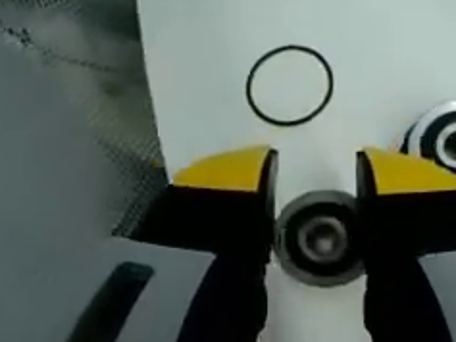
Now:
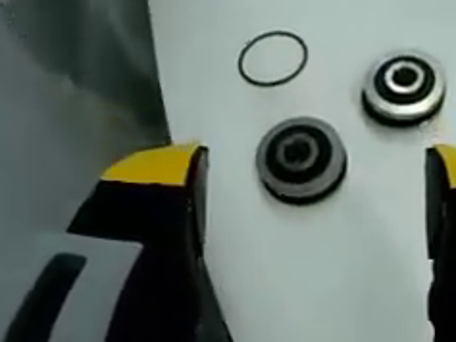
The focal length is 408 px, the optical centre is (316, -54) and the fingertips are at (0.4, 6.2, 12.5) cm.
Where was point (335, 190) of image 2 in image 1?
[358, 277]
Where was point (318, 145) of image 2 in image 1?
[347, 231]
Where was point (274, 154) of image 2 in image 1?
[294, 240]
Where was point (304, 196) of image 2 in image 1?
[331, 287]
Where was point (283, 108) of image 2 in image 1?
[305, 160]
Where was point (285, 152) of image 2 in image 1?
[307, 240]
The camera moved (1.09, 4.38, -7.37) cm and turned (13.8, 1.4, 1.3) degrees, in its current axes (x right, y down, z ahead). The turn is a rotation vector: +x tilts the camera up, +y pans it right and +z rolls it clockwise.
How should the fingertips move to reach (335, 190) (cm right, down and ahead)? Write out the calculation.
In image 1: (358, 277)
Lens distortion: too large to triangulate
Depth ≈ 16.8 cm
Right of the camera ≈ 0.9 cm
Down from the camera ≈ 11.5 cm
From the fingertips = (right, down, depth) - fingertips = (0.9, 11.5, 16.8) - (0.4, 6.2, 12.5) = (0.5, 5.3, 4.3) cm
Would closing now pinch that exact spot? no
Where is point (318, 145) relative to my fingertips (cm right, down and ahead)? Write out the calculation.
In image 1: (347, 231)
Lens distortion: too large to triangulate
Depth ≈ 17.1 cm
Right of the camera ≈ 0.1 cm
Down from the camera ≈ 9.1 cm
From the fingertips = (right, down, depth) - fingertips = (0.1, 9.1, 17.1) - (0.4, 6.2, 12.5) = (-0.3, 2.9, 4.6) cm
Would closing now pinch that exact spot? no
